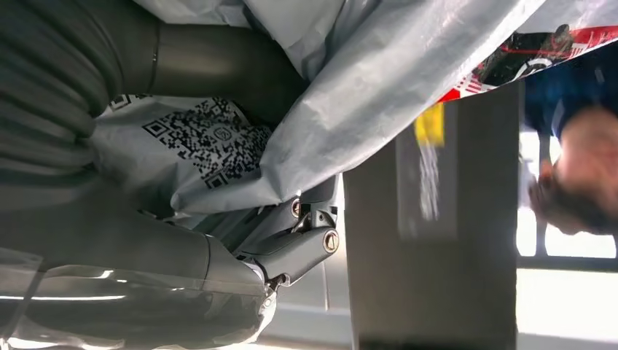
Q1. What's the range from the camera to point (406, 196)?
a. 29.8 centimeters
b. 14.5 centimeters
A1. a

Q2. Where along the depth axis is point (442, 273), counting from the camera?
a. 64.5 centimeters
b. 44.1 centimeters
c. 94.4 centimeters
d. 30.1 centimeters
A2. d

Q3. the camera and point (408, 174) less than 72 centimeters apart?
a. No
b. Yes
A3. b

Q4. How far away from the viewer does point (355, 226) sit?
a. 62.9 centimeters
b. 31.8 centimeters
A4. b

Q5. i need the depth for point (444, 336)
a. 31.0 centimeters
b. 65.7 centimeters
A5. a

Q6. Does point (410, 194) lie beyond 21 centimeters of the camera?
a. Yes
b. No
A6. a

